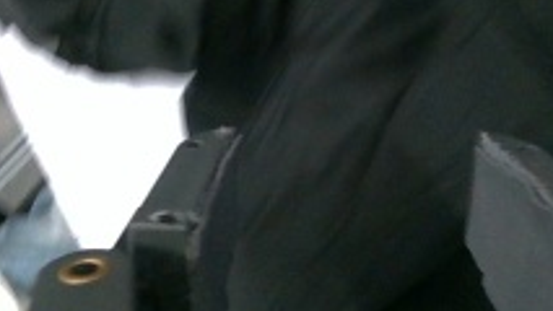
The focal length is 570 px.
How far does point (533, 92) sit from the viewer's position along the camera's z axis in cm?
17.2

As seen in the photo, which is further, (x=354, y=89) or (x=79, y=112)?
(x=79, y=112)

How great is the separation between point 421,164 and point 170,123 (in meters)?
0.11

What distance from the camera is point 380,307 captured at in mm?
168

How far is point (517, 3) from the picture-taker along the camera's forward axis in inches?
7.35

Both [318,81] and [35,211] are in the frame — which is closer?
[318,81]

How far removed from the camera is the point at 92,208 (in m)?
0.25

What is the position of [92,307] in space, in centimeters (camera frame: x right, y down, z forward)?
(-2.0, 1.7, 6.4)

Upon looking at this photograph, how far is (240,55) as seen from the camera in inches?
9.27

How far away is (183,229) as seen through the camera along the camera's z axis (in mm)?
70

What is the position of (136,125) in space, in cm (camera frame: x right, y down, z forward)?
(-6.2, -1.3, 25.2)

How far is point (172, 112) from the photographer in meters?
0.25

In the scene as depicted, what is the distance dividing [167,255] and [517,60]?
148 mm

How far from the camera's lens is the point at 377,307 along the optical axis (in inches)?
6.62

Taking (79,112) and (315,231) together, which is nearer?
(315,231)

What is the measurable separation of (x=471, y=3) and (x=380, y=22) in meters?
0.03

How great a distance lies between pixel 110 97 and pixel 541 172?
0.734ft
